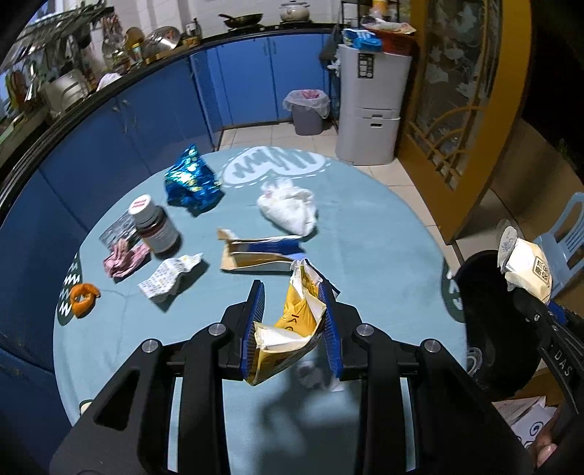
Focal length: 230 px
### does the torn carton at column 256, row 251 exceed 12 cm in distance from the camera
yes

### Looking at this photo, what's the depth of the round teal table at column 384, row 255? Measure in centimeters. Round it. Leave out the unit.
23

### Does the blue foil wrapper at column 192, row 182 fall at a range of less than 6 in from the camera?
no

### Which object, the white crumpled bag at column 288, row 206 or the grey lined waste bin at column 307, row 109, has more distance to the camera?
grey lined waste bin

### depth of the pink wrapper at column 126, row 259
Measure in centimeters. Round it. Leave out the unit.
22

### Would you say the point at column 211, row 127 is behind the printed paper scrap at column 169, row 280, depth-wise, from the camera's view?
yes

